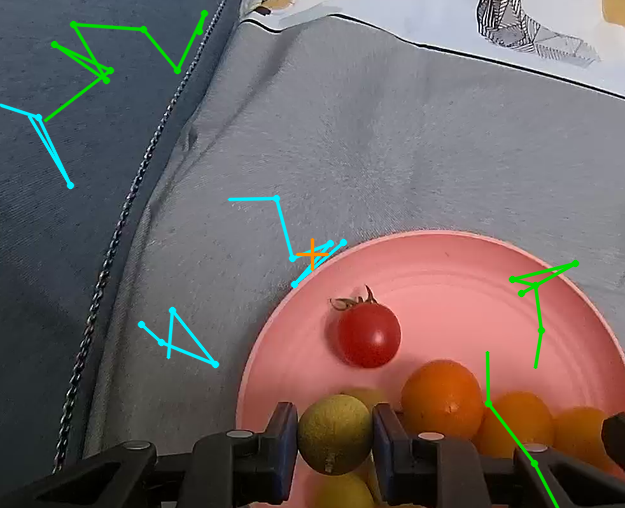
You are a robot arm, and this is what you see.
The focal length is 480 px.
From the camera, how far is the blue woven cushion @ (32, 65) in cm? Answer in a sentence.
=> The distance between the camera and the blue woven cushion @ (32, 65) comes out to 17.3 cm.
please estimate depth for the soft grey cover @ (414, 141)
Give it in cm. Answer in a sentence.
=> From the lens, the soft grey cover @ (414, 141) is about 31.1 cm away.
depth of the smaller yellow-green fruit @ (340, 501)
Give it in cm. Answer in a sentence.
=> The smaller yellow-green fruit @ (340, 501) is at a depth of 18.0 cm.
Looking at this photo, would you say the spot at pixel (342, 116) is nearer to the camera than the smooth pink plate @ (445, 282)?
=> No.
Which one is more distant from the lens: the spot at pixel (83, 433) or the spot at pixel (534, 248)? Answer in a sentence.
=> Comparing the spot at pixel (534, 248) and the spot at pixel (83, 433), the more distant object is the spot at pixel (534, 248).
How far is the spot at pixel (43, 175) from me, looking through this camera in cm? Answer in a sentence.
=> The depth of the spot at pixel (43, 175) is 17.2 cm.
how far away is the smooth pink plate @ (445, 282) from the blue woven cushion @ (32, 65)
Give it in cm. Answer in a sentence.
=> Between the blue woven cushion @ (32, 65) and the smooth pink plate @ (445, 282), the distance is 23.0 cm.
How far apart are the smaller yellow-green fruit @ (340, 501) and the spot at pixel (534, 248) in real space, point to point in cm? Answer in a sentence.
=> distance from the smaller yellow-green fruit @ (340, 501) to the spot at pixel (534, 248) is roughly 19.0 cm
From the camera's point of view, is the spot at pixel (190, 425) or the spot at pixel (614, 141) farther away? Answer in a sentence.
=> Of the pair the spot at pixel (614, 141) and the spot at pixel (190, 425), the one farther out is the spot at pixel (614, 141).
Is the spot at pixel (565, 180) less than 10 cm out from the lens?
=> No.
